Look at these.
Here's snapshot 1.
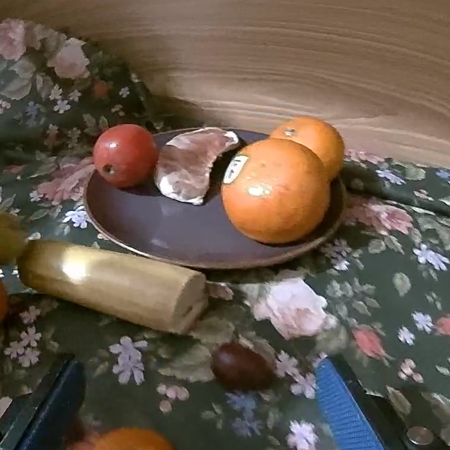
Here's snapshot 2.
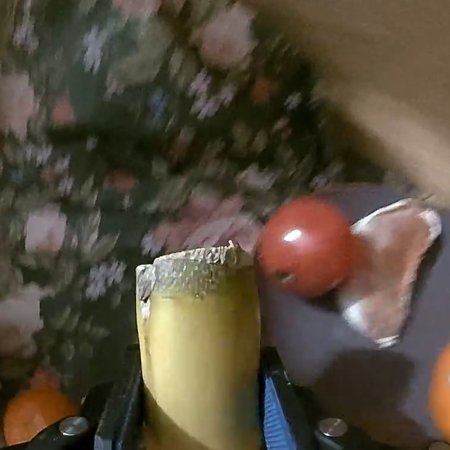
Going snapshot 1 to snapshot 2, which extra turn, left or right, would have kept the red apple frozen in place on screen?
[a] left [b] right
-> b
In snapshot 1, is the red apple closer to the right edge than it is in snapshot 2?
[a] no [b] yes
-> a
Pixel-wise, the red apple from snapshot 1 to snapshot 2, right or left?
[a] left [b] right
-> b
